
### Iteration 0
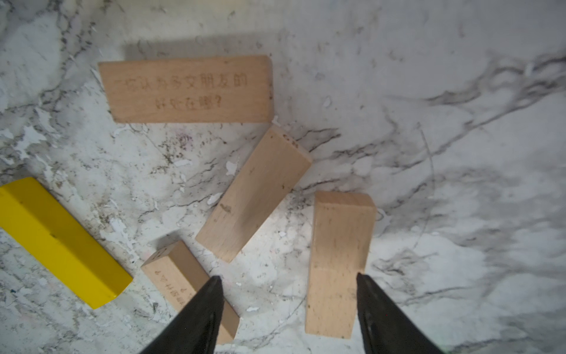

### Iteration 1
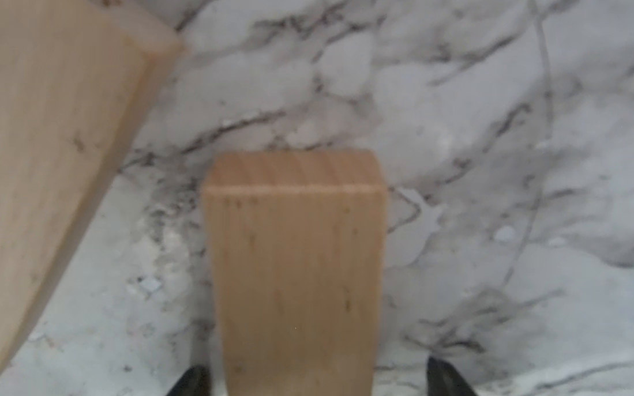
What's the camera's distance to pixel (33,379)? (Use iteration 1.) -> Approximately 96 millimetres
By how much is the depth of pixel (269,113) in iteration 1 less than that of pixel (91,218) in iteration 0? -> 68 millimetres
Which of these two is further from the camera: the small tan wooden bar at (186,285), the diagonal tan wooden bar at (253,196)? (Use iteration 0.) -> The small tan wooden bar
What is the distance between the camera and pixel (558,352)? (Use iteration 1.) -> Approximately 97 millimetres
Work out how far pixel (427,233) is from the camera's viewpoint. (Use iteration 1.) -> Approximately 80 millimetres
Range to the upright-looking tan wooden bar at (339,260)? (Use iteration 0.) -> Approximately 107 millimetres
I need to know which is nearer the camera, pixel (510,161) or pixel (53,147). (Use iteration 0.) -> Pixel (510,161)
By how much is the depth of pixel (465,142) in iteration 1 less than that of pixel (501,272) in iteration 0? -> 43 millimetres
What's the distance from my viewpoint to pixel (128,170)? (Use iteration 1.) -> Approximately 71 millimetres
